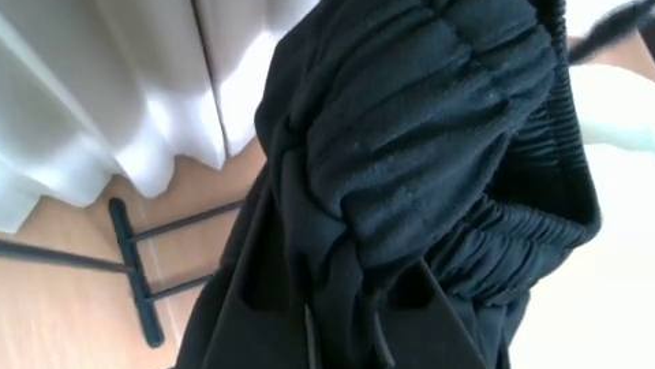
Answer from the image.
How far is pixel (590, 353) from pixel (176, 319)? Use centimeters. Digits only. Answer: 114.3
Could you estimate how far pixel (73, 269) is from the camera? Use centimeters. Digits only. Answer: 113.3
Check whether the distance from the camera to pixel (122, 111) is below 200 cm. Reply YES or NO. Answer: YES.
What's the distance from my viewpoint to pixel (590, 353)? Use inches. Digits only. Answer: 50.8
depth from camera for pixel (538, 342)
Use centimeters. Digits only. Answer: 127.8
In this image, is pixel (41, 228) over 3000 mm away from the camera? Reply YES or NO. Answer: NO.
